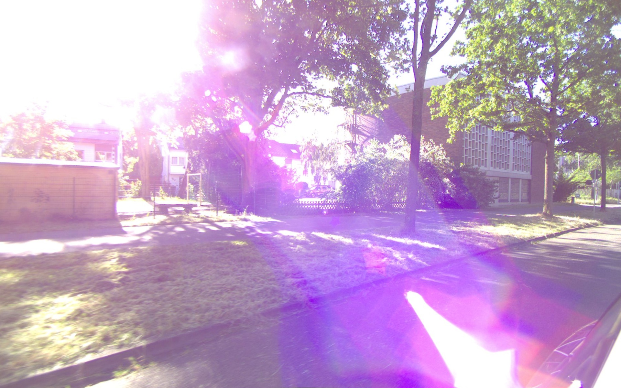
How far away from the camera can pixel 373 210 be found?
62.5 ft

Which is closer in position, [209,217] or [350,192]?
[209,217]

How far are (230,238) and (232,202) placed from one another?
580 inches

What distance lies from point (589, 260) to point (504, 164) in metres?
26.3

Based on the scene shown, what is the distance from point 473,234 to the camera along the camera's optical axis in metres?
9.59

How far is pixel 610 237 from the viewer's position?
429 inches

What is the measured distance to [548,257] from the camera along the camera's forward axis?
7574mm

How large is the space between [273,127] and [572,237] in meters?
14.6

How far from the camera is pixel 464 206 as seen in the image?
24.4m

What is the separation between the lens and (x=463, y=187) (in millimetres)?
23912

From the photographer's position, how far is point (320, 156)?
52461 mm

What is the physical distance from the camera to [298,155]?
59.0 metres

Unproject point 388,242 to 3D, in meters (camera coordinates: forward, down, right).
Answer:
(7.96, 1.25, 2.04)

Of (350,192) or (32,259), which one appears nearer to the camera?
(32,259)

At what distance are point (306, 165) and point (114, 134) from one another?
28.8 meters

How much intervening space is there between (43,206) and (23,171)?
1263mm

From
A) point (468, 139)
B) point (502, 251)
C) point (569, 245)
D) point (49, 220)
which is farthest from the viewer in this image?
point (468, 139)

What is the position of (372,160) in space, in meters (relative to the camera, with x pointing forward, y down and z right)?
(18.14, -1.60, 3.73)

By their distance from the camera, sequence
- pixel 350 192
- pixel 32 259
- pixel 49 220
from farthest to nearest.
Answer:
pixel 350 192, pixel 49 220, pixel 32 259

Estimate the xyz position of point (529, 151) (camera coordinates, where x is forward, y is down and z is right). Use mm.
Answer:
(33580, -3897, 23364)

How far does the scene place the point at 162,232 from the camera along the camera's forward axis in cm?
902

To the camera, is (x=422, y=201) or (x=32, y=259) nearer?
(x=32, y=259)

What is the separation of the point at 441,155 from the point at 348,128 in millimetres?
15199
